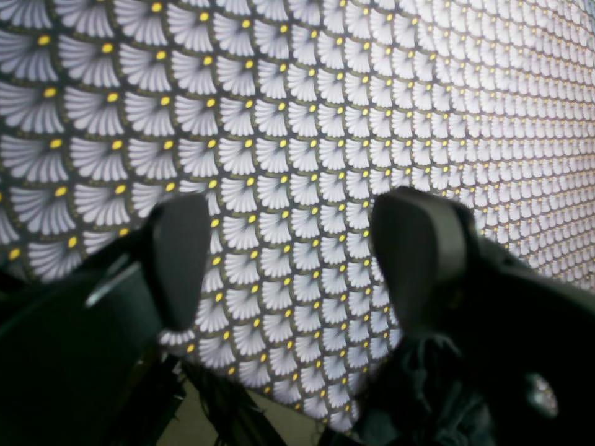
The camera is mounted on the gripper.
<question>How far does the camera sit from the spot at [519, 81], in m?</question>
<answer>0.425 metres</answer>
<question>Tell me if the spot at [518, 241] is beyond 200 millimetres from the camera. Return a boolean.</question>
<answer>true</answer>
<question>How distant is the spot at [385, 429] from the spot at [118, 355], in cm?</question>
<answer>34.5 centimetres</answer>
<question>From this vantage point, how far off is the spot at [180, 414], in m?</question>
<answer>0.942 metres</answer>
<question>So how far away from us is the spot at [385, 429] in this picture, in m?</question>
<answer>0.337 metres</answer>
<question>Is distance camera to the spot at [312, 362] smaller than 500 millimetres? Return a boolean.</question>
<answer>true</answer>
